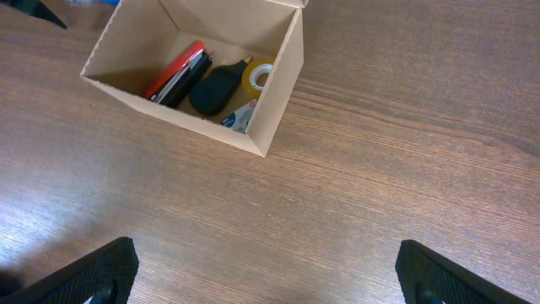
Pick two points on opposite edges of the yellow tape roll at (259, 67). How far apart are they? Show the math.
True size ≈ 5.1 cm
Edge pixels: (248, 93), (263, 57)
Size in the image = sqrt((263 - 248)^2 + (93 - 57)^2) = 39 px
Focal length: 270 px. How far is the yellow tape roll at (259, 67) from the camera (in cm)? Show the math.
Depth = focal length * true size / size in the image = 270 * 5.1 / 39 = 35.3 cm
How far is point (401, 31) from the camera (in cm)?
34.4
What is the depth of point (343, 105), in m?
0.335
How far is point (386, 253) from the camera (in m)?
0.293
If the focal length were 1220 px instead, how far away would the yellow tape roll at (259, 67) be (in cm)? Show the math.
Depth = focal length * true size / size in the image = 1220 * 5.1 / 39 = 159.5 cm
